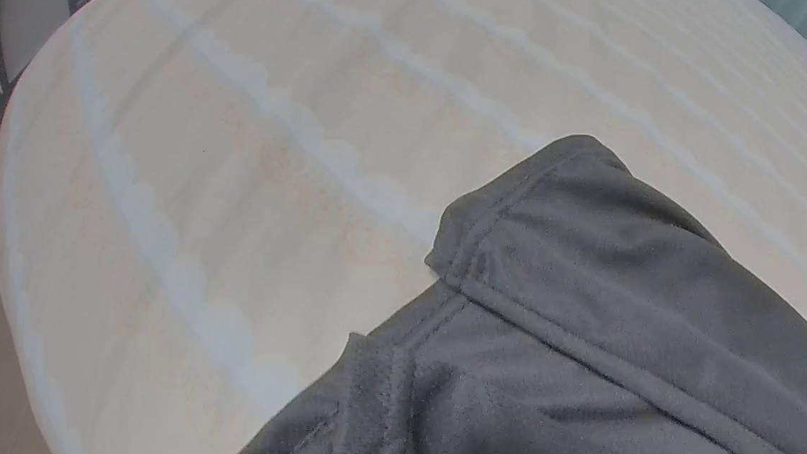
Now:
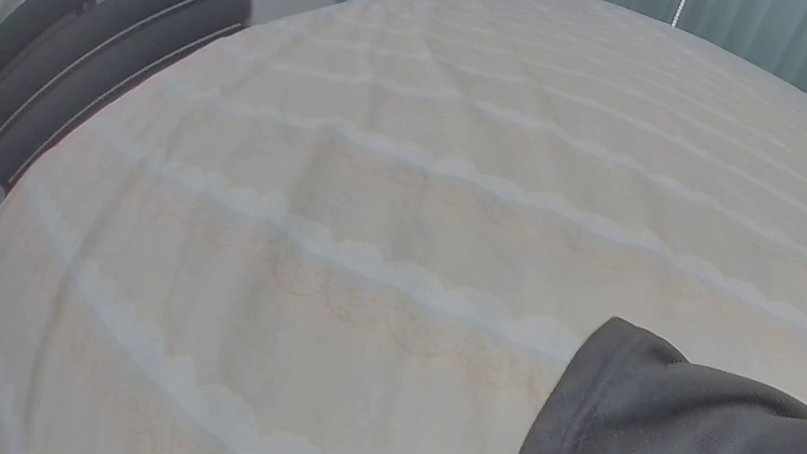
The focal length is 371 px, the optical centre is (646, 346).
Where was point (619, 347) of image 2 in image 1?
[583, 147]
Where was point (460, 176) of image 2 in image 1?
[512, 39]
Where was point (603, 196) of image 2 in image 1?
[619, 82]
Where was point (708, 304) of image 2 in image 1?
[674, 171]
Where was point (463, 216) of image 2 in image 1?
[507, 62]
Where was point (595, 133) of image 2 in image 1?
[632, 44]
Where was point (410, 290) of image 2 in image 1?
[455, 90]
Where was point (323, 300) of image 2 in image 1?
[392, 80]
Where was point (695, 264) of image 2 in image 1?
[675, 145]
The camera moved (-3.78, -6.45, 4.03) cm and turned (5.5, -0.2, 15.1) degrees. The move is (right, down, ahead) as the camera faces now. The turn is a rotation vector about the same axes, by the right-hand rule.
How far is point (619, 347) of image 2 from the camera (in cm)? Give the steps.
Same point in image 1: (583, 147)
Lens distortion: too large to triangulate
Depth by eye: about 12.4 cm
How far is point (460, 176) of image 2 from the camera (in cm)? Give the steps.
Same point in image 1: (512, 39)
Lens distortion: too large to triangulate
Depth by eye: about 16.7 cm
